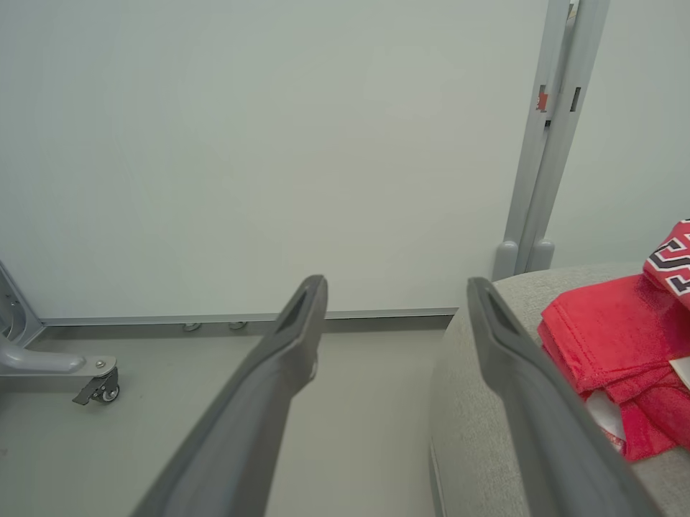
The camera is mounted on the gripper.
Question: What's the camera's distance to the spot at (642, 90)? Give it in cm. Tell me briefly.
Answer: Roughly 47.0 centimetres from the viewpoint.

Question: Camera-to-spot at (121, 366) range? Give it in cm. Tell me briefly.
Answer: Looks like 75.4 centimetres.

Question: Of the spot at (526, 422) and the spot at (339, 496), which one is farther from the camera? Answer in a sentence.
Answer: The spot at (339, 496), it's more distant.

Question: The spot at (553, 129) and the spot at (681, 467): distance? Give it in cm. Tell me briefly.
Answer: Looks like 48.9 centimetres.

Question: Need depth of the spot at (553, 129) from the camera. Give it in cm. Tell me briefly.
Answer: Maybe 51.6 centimetres.

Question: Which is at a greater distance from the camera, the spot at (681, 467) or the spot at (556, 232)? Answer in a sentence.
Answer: It's the spot at (556, 232).

